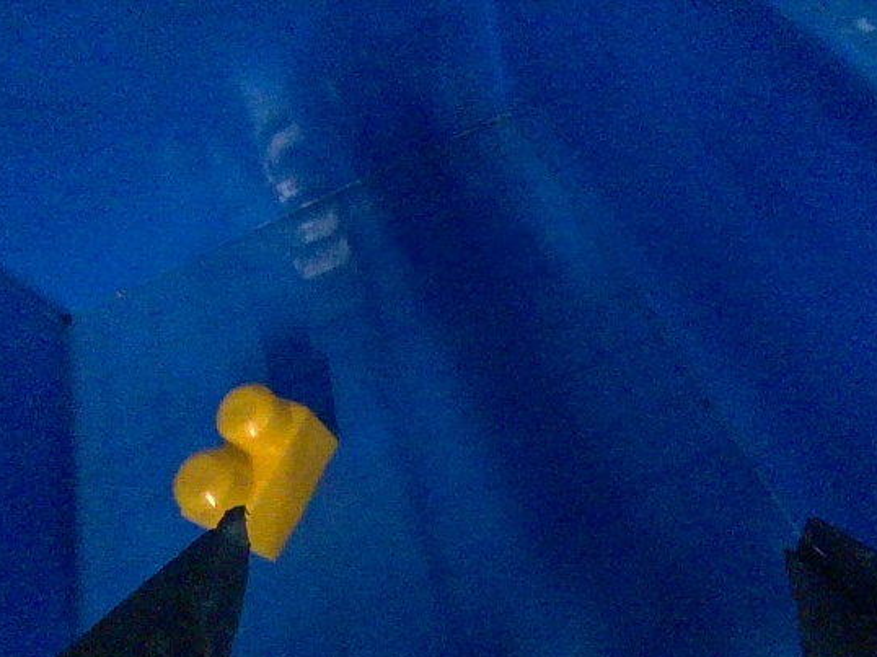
What direction, left or right, puts the gripper in line with the yellow block located at 255,470?

left

From the fingertips, how far forward (along the gripper axis) is the yellow block located at 255,470?

approximately 6.1 inches

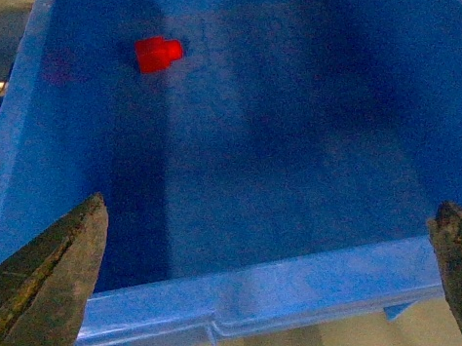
What direction, left or right, puts the gripper in line with the red block located at 157,55?

left

From the fingertips, how far forward (along the gripper axis) is the deep blue bin located at 304,288?

approximately 1.2 inches

